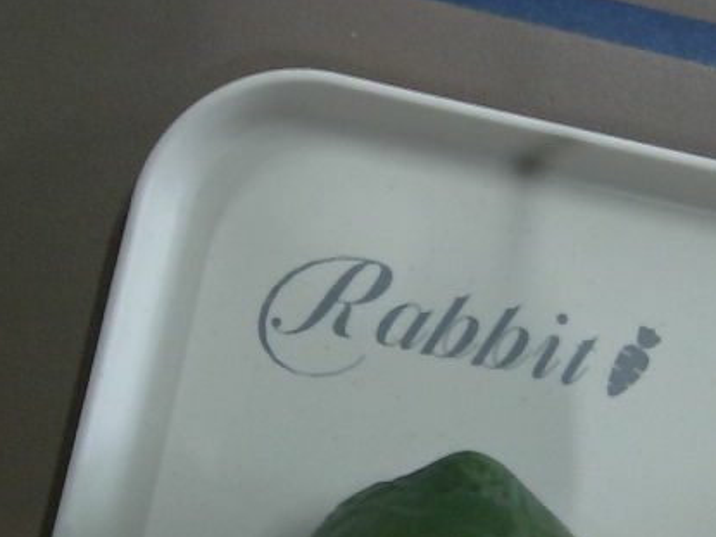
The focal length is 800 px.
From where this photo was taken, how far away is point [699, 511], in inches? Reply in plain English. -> Looking through the camera, point [699, 511] is about 7.0 in away.
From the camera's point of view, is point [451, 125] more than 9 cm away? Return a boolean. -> true
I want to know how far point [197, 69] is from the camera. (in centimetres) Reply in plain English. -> From the lens, point [197, 69] is about 17.9 cm away.
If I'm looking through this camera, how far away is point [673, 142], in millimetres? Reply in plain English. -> Point [673, 142] appears at a camera distance of 181 mm.
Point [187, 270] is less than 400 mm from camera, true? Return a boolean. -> true
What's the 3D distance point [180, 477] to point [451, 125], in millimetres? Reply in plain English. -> The actual distance between point [180, 477] and point [451, 125] is close to 96 mm.
